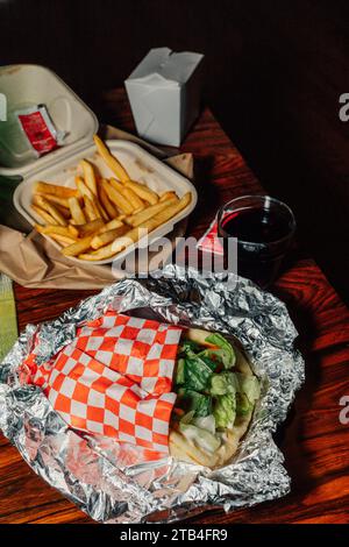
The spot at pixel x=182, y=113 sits 90 cm from the camera.
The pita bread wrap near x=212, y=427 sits 64 cm from the camera.
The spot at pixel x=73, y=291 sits 77 cm from the camera.
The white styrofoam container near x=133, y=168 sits 85 cm from the camera.
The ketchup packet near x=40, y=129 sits 94 cm from the camera.
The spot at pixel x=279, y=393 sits 66 cm from the camera.
